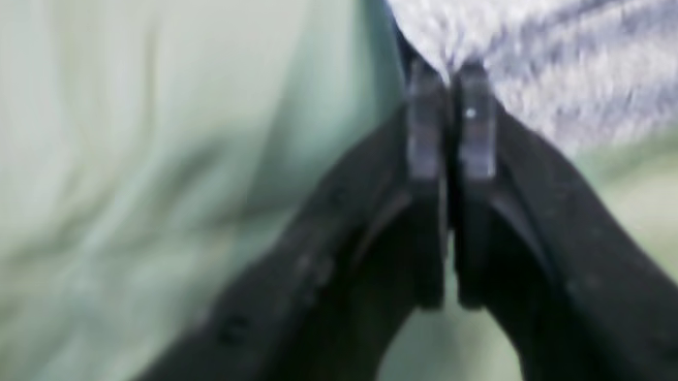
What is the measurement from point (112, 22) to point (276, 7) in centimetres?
4.8

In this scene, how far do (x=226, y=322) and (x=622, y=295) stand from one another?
4.6 centimetres

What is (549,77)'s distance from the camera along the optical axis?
0.15 metres

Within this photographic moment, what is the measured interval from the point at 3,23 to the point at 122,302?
0.09m

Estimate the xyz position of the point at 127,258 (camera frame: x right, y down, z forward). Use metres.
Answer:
(-0.057, 0.018, 0.175)

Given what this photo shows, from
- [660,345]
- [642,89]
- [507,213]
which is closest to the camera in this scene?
[660,345]

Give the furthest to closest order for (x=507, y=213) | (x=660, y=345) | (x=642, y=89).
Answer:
(x=642, y=89) > (x=507, y=213) > (x=660, y=345)

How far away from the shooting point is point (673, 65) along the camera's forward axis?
0.15 meters

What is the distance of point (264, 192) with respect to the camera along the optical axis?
0.17 metres

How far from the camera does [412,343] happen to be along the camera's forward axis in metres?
0.17

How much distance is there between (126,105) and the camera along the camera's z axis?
0.587ft

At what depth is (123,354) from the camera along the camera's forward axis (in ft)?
0.56

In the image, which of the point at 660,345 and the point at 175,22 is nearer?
the point at 660,345

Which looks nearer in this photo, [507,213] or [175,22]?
[507,213]

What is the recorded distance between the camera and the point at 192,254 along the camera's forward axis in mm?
173

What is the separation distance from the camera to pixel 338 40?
174 mm

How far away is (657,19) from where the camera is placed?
152 millimetres

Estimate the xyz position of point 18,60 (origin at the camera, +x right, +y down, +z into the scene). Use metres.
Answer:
(-0.091, -0.039, 0.182)

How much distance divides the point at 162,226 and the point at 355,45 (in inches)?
3.01

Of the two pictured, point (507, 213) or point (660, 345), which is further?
point (507, 213)

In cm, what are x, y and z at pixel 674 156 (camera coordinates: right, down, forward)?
(10.6, -1.0, 16.1)
